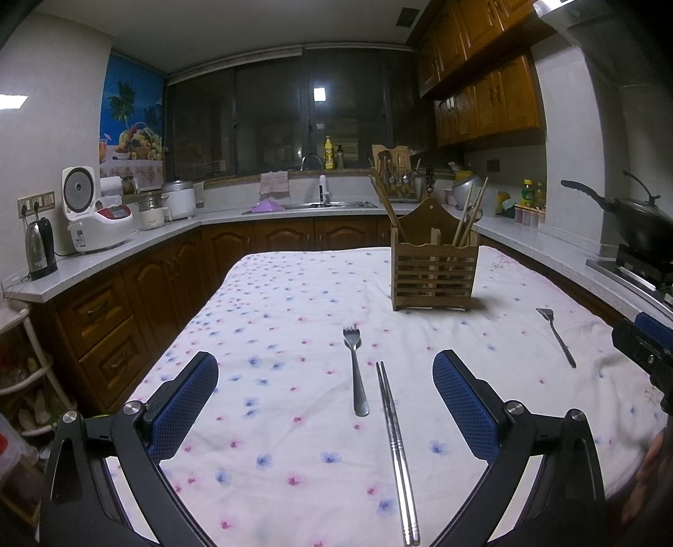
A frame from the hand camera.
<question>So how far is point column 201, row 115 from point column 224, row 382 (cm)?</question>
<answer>approx 246 cm</answer>
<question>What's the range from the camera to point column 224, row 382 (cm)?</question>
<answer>Looks like 27 cm.</answer>
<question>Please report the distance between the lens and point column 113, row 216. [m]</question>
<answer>Point column 113, row 216 sits about 0.82 m away.</answer>
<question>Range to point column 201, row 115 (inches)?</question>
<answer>72 in.</answer>
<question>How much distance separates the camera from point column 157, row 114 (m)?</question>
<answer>1.63 m from the camera.</answer>
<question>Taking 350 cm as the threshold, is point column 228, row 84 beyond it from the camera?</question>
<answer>no</answer>
